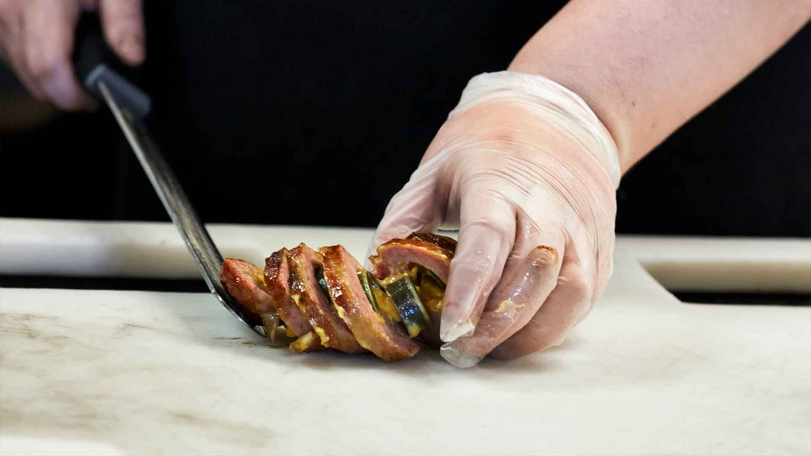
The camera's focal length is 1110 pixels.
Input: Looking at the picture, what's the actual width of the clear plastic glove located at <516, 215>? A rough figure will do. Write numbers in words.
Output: Ten centimetres.
